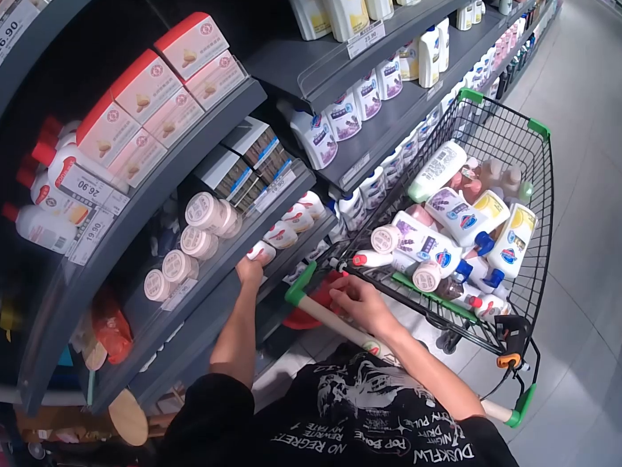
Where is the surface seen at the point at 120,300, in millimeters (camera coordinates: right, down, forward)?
(-500, 181, 577)

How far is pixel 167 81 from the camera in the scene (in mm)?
243

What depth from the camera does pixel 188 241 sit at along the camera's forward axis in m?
0.502

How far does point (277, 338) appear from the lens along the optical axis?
1231mm

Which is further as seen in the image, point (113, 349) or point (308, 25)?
point (113, 349)

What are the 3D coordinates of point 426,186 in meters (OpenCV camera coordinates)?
(0.317, -0.128, 0.694)

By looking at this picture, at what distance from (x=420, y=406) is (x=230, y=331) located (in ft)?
1.088

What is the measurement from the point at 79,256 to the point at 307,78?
43.0 cm

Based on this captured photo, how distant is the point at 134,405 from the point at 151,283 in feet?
2.090

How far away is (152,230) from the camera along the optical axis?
0.520m

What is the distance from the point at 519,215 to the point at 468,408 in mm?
525

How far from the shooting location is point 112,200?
279 mm

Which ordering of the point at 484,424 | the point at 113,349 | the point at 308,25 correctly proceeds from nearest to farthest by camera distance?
the point at 484,424 → the point at 308,25 → the point at 113,349

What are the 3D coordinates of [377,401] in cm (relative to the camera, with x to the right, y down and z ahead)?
(9.0, 22.7, 31.0)

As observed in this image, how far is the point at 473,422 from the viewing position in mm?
267

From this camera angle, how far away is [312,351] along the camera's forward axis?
51.54 inches

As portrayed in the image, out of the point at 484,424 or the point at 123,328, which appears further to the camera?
the point at 123,328

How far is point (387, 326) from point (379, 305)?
0.037 metres

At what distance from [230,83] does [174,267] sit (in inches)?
14.38

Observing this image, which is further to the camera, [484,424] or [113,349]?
[113,349]

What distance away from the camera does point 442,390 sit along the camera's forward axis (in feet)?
1.033

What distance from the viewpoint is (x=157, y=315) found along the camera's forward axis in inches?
19.31

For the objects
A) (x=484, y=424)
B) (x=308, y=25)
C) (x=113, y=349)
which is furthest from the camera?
(x=113, y=349)
